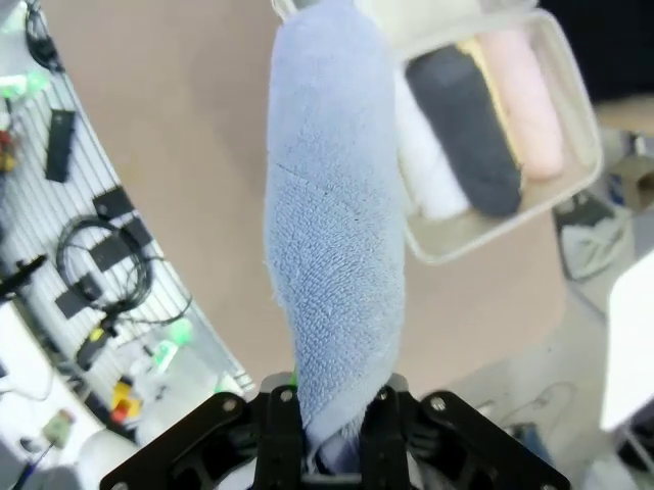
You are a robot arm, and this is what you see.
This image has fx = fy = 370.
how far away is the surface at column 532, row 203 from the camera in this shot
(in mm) 407 mm.
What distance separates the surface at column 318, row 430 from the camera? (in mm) 97 mm.
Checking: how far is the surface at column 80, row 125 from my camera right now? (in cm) 58.4 cm.
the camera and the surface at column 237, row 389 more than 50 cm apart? Yes.
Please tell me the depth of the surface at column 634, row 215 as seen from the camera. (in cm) 139.2 cm.
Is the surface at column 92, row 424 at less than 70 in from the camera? Yes.
